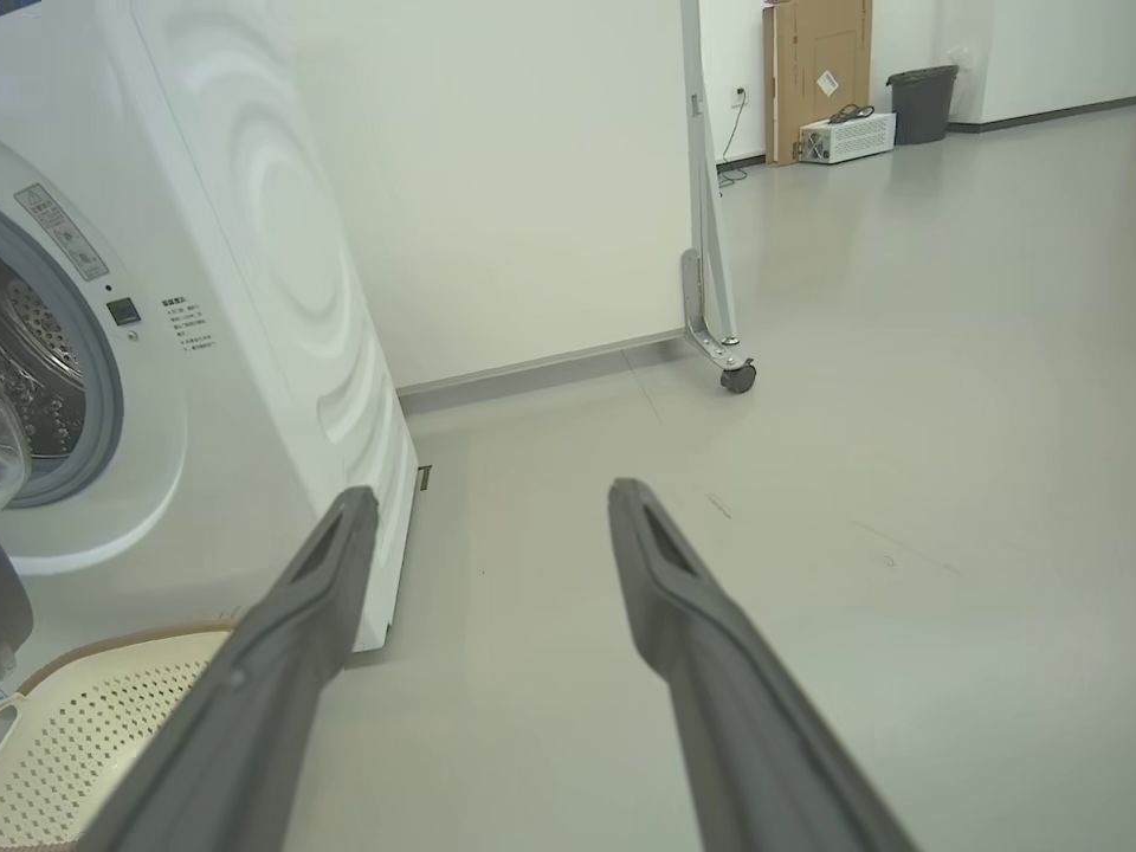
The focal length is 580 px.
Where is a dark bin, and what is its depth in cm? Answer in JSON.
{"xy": [918, 86], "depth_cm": 248.2}
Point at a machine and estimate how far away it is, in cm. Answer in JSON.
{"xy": [36, 191], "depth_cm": 42.7}
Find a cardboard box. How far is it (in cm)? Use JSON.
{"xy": [798, 43], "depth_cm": 227.9}
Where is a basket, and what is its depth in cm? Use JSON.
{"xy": [94, 705], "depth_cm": 61.5}
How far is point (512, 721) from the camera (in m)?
0.578
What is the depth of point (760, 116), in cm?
249.4
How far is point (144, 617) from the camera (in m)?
0.633
